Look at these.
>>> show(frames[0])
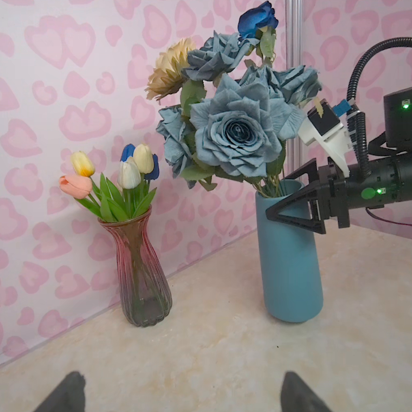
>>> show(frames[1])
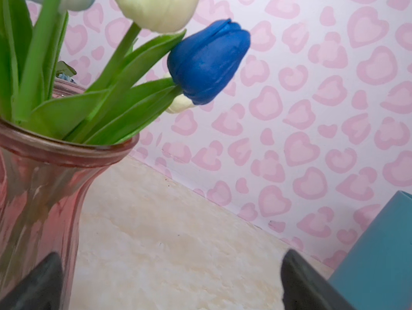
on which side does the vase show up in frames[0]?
Right

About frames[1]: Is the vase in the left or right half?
Right

